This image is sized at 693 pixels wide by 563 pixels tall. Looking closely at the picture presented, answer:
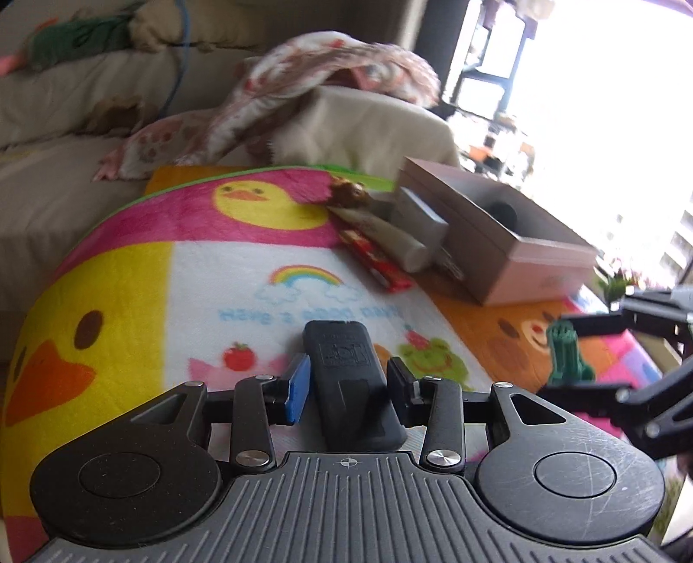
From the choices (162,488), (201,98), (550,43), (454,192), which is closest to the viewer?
(162,488)

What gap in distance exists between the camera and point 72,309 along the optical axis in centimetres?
15.9

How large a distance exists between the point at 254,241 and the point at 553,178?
2.669m

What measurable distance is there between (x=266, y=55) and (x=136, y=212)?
0.375m

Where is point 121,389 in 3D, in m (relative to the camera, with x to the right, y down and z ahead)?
(-0.112, 0.051, 0.126)

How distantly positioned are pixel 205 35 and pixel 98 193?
2.207 ft

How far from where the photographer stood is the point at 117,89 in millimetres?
675

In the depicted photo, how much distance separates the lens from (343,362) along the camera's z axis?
0.492 ft

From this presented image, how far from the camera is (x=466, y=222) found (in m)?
0.282

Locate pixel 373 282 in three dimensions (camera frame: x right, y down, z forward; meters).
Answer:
(0.021, -0.003, 0.258)

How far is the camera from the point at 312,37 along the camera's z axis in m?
0.465

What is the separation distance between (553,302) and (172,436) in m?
0.375

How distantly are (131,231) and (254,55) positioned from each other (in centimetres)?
90.8

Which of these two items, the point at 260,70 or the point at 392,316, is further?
the point at 260,70

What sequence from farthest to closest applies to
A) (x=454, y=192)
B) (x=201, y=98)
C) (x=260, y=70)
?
(x=201, y=98) > (x=260, y=70) > (x=454, y=192)

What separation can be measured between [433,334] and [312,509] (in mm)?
189

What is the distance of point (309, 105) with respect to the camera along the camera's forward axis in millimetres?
420

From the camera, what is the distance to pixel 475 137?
2.552 m

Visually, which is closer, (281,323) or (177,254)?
(281,323)

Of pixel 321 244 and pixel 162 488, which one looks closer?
pixel 162 488

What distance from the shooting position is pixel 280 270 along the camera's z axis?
23.5cm

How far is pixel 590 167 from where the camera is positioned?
181.2 cm

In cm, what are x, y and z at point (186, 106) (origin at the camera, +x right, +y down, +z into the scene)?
(-50.0, -55.8, 80.6)
